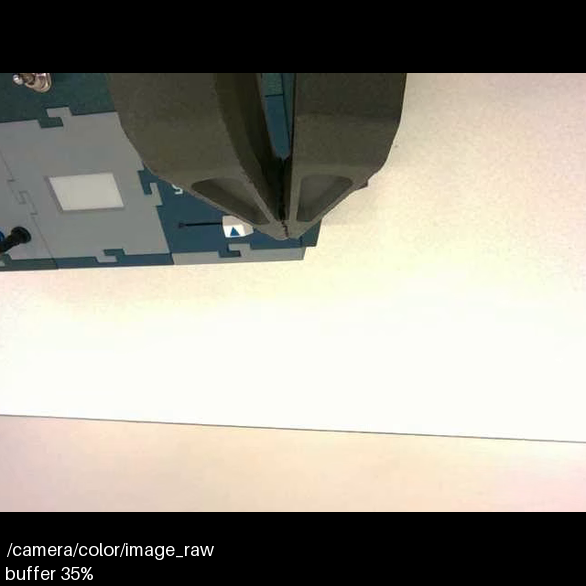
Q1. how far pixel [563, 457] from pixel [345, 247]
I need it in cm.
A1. 37.7

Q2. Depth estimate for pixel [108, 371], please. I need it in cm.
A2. 52.2

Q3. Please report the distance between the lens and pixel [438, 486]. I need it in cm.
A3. 44.7

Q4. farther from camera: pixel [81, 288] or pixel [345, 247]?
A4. pixel [81, 288]

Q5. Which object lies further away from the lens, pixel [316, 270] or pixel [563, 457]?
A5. pixel [563, 457]

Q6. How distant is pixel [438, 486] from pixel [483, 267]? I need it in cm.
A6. 26.0

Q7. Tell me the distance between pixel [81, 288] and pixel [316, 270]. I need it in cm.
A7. 26.5

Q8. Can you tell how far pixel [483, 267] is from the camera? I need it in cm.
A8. 37.1

